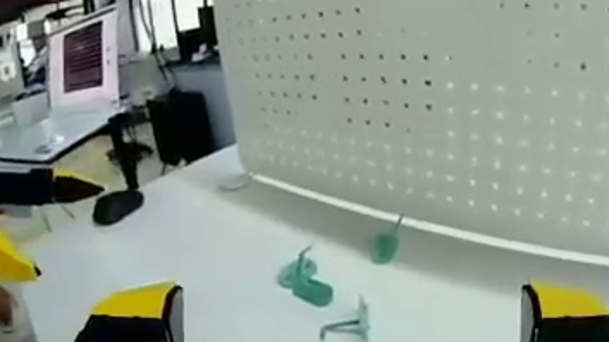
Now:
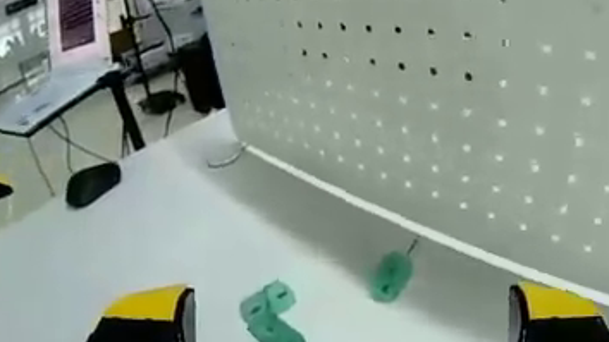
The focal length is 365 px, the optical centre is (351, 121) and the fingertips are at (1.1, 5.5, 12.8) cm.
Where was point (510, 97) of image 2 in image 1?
[480, 121]
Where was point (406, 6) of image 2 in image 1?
[397, 65]
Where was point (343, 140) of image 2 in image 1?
[341, 160]
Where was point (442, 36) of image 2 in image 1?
[426, 84]
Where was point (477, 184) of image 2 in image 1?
[449, 180]
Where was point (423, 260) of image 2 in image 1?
[406, 236]
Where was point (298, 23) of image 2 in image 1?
[308, 76]
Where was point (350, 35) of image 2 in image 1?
[351, 85]
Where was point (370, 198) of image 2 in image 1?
[363, 202]
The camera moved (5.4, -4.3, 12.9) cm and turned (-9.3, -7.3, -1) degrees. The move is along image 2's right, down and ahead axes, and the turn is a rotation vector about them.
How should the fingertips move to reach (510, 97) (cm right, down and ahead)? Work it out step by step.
Match in image 1: (480, 121)
Lens distortion: too large to triangulate
Depth by eye ≈ 20.3 cm
Right of the camera ≈ 9.5 cm
Down from the camera ≈ -1.4 cm
From the fingertips = (right, down, depth) − fingertips = (9.5, -1.4, 20.3) − (1.1, 5.5, 12.8) = (8.4, -6.9, 7.5) cm
Between the fingers? no
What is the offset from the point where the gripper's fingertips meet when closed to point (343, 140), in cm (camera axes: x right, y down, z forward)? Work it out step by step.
Match in image 1: (341, 160)
Lens distortion: small
With the camera's turn undone = (341, 160) rotated by (9.3, 7.3, 1) degrees = (388, 101)
Parallax in x = 388 − 343 = 45 px
Pixels from centre = 388 − 351 = 37 px
Depth = (focal length × move right − pixels from centre × move ahead) / parallax = (365 × 5.4 − 37 × 12.9) / 45 = (1971 − 477.3) / 45 = 1493.7 / 45 = 33.2 cm
Right of the camera = (x − centre x) × depth / focal length = (343 − 351) × 33.2 / 365 = -0.7 cm
Down from the camera = (y − centre y) × depth / focal length = (140 − 121) × 33.2 / 365 = 1.7 cm
From the fingertips = (right, down, depth) − fingertips = (-0.7, 1.7, 33.2) − (1.1, 5.5, 12.8) = (-1.8, -3.8, 20.4) cm
Between the fingers? no
